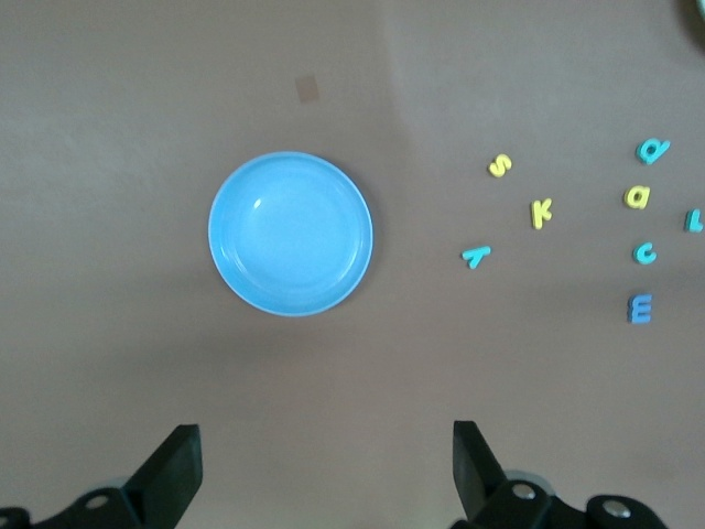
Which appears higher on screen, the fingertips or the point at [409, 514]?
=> the fingertips
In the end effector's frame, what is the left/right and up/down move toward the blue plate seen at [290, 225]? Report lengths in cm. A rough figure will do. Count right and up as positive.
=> [-7, 8]
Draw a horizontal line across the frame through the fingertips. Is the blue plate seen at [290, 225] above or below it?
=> above
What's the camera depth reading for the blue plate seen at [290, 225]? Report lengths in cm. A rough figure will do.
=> 53
